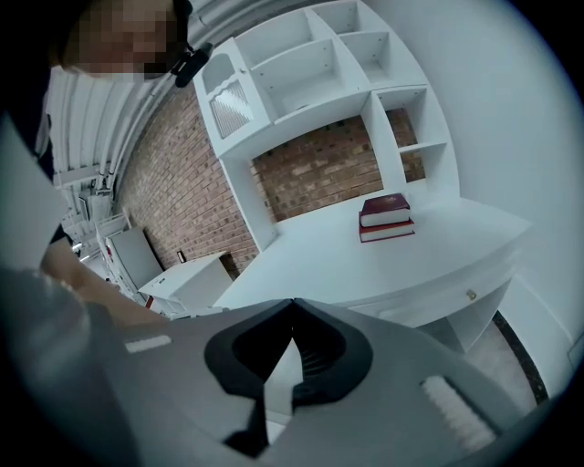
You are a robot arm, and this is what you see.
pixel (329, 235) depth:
21.9 in
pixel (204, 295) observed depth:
32.5 in
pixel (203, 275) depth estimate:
34.0 in
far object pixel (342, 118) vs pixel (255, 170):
pixel (255, 170)
